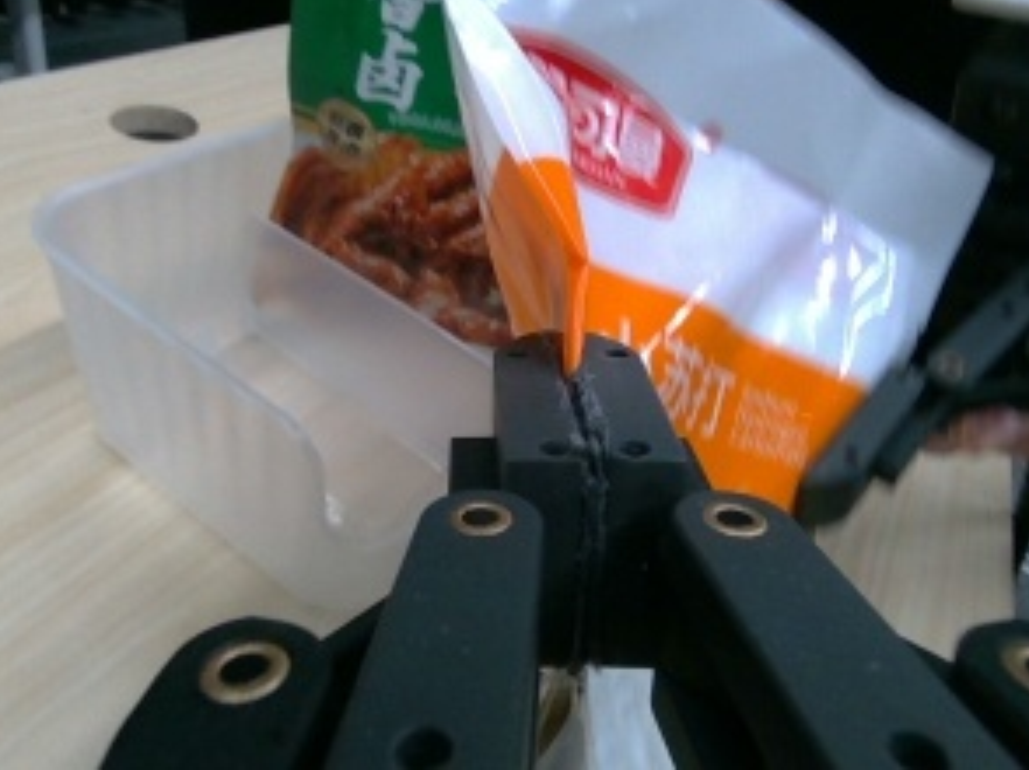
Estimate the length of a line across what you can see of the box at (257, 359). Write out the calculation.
Physical size ≈ 10.1 cm
Edge pixels: (135, 465), (352, 278)
Size in the image = √((352 - 135)² + (465 - 278)²) = 286 px
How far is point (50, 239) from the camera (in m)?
0.226
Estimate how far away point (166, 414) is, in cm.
23.1
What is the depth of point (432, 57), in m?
0.264
